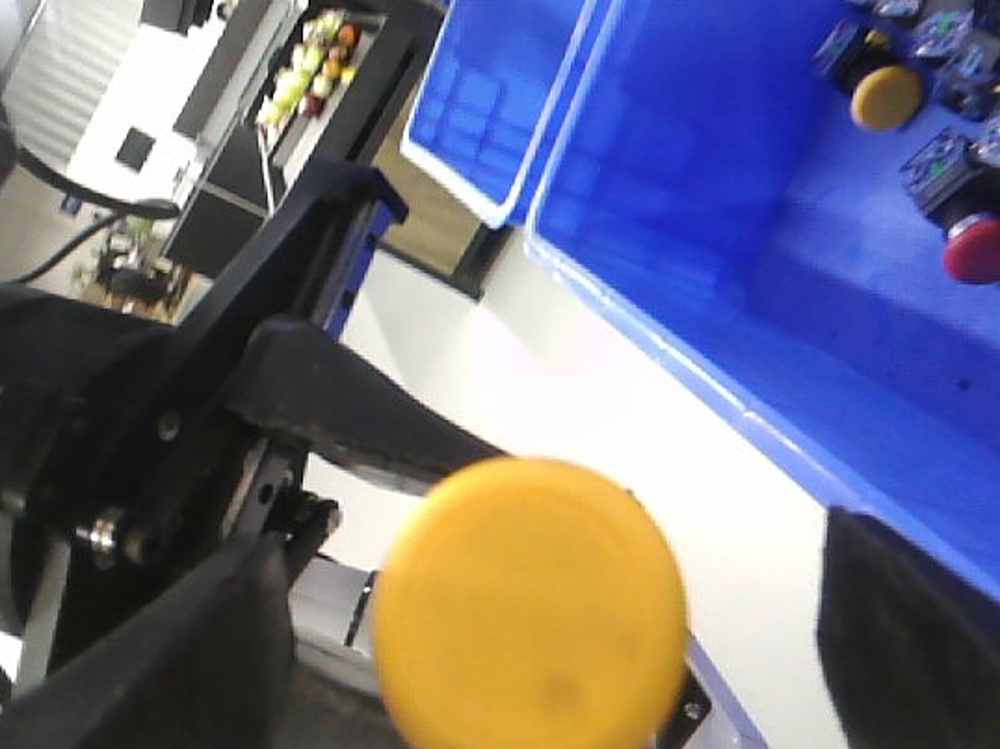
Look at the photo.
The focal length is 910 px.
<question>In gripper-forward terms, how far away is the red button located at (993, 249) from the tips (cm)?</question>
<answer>31.5 centimeters in the pointing direction.</answer>
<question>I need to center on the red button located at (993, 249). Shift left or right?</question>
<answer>Right for the red button located at (993, 249).</answer>
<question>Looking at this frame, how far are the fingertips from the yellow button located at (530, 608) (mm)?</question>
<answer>12 millimeters, roughly.</answer>
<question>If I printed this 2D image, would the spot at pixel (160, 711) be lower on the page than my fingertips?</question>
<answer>Yes.</answer>
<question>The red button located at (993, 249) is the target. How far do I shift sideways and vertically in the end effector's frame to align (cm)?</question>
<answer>Go 20.5 centimeters right and 3.8 centimeters down.</answer>
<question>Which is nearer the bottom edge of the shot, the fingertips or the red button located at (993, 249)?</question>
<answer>The fingertips are nearer the bottom of the shot than the red button located at (993, 249).</answer>
